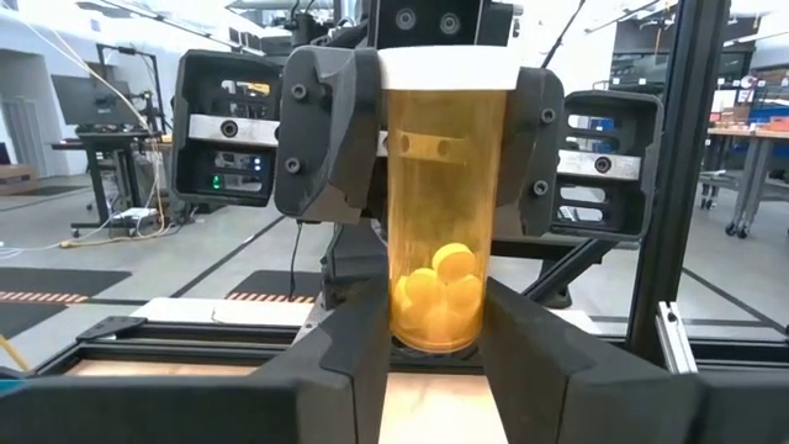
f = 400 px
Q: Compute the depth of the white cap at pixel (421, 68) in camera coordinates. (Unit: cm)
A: Around 7.1 cm.
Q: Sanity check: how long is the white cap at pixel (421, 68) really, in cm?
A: Around 2.5 cm.
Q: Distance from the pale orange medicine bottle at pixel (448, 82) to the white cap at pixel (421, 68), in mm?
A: Around 5 mm.
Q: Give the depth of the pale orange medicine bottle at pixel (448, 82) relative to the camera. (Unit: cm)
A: Around 7.1 cm.
